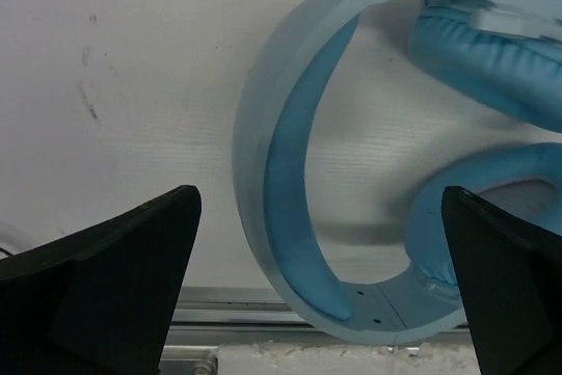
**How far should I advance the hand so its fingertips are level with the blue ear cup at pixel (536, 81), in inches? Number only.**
2.0

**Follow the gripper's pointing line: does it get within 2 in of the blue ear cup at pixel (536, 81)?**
Nope

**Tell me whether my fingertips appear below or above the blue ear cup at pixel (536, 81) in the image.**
Below

